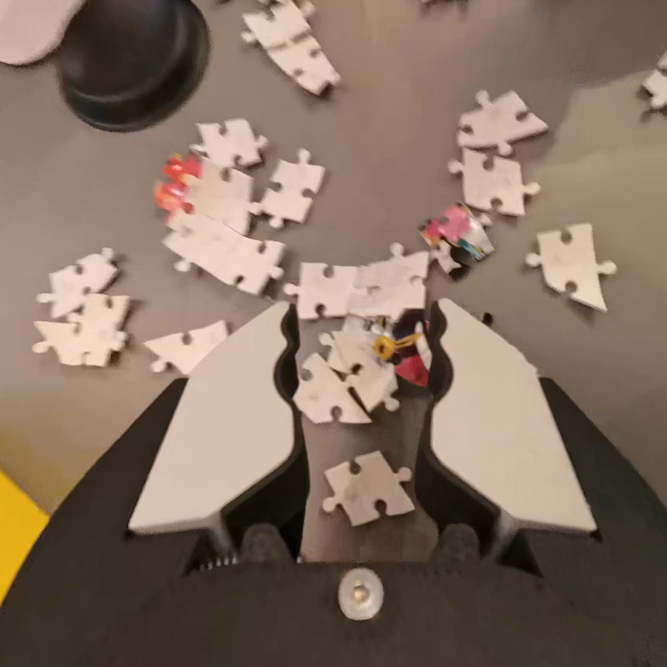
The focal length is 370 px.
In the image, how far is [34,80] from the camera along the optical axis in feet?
0.78

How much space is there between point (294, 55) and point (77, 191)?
140 mm

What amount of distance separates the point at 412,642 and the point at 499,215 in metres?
0.17

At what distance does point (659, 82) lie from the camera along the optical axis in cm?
15.8

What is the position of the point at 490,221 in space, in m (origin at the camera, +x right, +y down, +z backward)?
(0.075, -0.053, -0.169)

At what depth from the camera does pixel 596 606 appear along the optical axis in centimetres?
4.8

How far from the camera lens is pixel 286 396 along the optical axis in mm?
97

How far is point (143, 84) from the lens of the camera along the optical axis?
0.674 feet

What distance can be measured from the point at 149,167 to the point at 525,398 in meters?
0.22

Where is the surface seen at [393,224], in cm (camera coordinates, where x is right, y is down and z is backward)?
(3.1, -5.3, -17.9)

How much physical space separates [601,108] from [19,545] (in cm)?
32.4

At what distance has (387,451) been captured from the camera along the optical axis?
16.5cm

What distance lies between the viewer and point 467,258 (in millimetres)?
166

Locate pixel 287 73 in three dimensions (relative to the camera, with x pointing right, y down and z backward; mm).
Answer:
(-22, -138, -201)

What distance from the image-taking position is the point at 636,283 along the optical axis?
15.1 centimetres

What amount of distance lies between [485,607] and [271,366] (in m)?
0.07

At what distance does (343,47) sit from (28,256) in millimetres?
205

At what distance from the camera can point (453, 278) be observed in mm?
167
